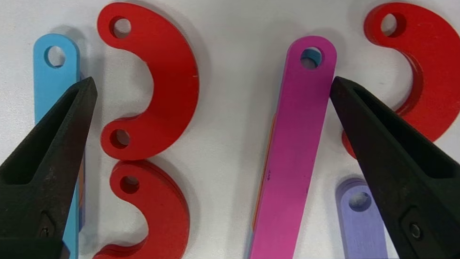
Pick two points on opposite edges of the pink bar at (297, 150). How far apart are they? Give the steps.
Real size ~ 2.1 cm
Edge pixels: (268, 145), (316, 154)
Apparent size = sqrt((316 - 268)**2 + (154 - 145)**2) = 49 px
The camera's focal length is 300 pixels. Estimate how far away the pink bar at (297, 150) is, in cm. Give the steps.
Distance from the camera = focal length * real size / apparent size = 300 * 2.1 / 49 = 12.9 cm
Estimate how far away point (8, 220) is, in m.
0.065
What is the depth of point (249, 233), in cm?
15.3
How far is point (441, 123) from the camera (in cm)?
12.8
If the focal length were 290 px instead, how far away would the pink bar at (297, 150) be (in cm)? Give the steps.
Distance from the camera = focal length * real size / apparent size = 290 * 2.1 / 49 = 12.4 cm
